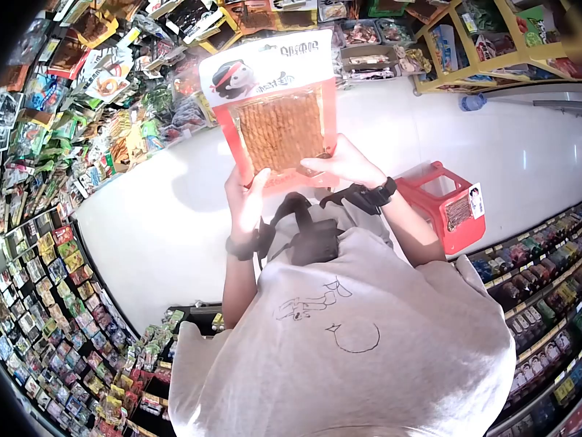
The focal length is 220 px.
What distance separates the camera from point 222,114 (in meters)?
0.286

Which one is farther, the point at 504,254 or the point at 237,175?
the point at 504,254

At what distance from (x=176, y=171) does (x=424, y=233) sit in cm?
159.5

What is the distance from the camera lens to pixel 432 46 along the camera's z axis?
0.676m

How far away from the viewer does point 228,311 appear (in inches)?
16.29

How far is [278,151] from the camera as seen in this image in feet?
1.169

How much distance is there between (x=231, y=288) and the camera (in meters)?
0.410

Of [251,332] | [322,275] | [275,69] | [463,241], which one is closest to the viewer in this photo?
[275,69]

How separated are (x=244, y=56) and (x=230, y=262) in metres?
0.339

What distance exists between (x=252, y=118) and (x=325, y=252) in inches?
9.40

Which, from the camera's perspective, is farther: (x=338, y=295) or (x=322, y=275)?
(x=322, y=275)

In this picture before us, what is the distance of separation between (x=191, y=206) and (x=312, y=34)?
4.969 feet

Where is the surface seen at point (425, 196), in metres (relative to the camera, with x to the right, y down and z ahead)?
(0.668, -0.111, 0.966)

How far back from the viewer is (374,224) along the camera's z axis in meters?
0.459

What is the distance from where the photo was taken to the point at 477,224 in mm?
832

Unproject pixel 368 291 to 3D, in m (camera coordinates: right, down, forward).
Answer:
(0.099, 0.096, 0.268)

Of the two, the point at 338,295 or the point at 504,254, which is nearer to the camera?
the point at 338,295

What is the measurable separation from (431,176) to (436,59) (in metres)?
0.699

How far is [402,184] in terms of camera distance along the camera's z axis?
3.959ft

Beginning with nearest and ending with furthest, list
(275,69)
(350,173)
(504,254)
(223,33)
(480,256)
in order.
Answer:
(275,69) → (350,173) → (223,33) → (504,254) → (480,256)

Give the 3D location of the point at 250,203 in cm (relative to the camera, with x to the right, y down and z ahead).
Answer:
(-6.6, -2.4, 36.3)

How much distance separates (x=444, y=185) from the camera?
1.185 meters

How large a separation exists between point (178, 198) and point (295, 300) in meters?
1.551
